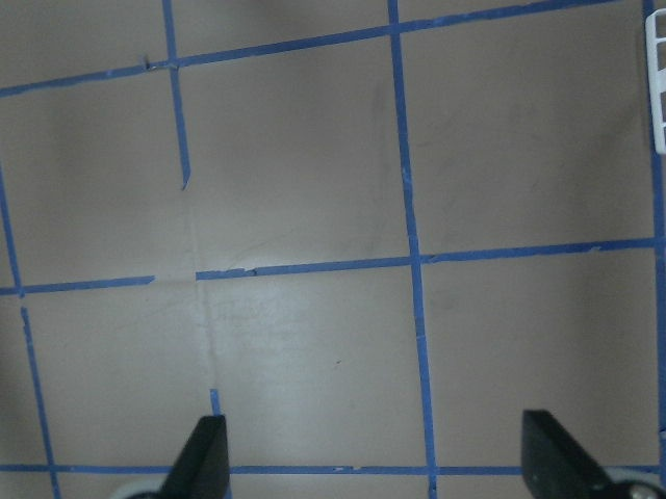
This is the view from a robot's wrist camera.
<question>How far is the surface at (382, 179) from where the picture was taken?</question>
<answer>approx. 50.7 cm</answer>
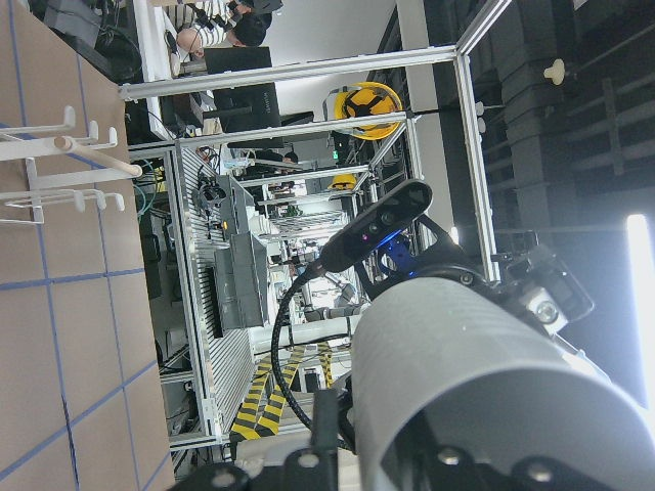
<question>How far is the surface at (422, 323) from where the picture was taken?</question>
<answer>approx. 16.5 cm</answer>
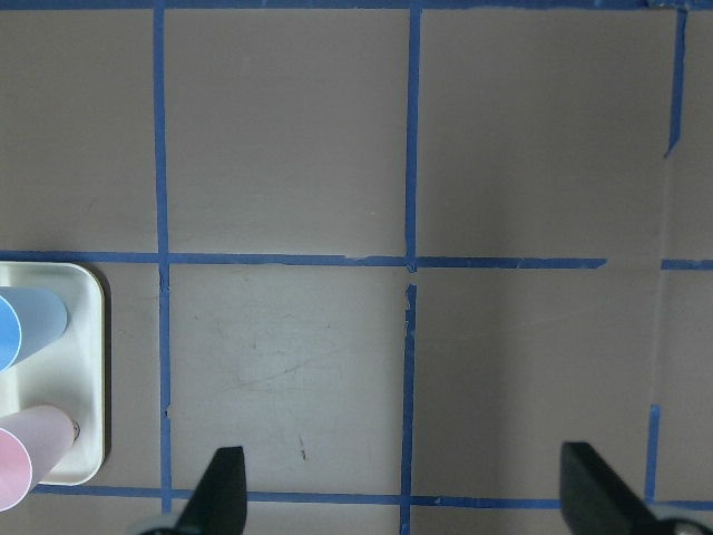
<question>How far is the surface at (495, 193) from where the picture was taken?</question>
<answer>approx. 48.7 cm</answer>
